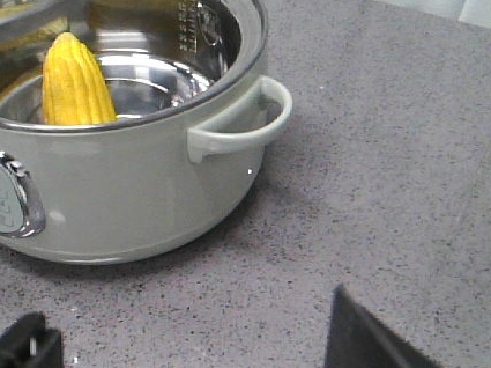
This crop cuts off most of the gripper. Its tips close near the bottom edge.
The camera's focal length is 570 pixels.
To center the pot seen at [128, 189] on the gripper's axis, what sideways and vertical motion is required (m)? left by 0.035, down by 0.044
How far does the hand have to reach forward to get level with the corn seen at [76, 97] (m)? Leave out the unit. 0.295
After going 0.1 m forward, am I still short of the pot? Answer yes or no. Yes
